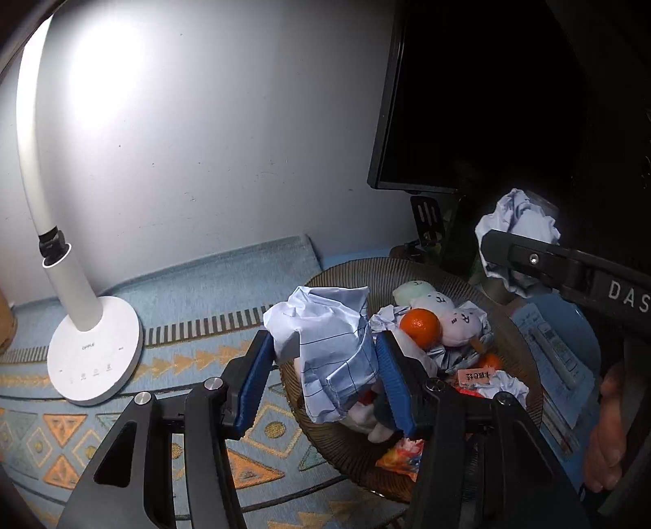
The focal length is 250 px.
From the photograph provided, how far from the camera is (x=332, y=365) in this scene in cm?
10.3

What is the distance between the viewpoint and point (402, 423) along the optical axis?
0.221 ft

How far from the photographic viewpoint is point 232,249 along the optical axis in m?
0.331

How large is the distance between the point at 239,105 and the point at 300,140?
0.293 ft

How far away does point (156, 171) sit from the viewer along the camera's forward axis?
224 mm

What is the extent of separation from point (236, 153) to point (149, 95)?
13.3cm

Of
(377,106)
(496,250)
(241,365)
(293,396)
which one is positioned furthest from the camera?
(377,106)

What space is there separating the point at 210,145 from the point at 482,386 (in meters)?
0.359

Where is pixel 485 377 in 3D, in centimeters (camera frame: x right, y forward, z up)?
(15.0, 18.1, -9.8)

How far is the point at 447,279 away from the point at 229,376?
29.3 cm

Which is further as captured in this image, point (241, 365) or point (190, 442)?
point (241, 365)

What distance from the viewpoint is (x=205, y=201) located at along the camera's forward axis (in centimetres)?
27.5

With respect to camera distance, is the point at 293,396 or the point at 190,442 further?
the point at 293,396

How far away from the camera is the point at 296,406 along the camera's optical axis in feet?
0.474

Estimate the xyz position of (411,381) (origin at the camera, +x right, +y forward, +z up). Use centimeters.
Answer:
(3.1, 7.8, -3.8)

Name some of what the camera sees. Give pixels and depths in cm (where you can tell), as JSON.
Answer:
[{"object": "orange fruit", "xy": [420, 326], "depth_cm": 19.8}, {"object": "blue patterned mat", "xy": [195, 366], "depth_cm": 22.6}, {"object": "white desk lamp", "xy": [94, 350]}, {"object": "woven basket", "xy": [347, 447], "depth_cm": 15.1}]

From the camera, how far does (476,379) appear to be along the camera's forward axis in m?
0.181

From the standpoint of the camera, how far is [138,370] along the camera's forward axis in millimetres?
202
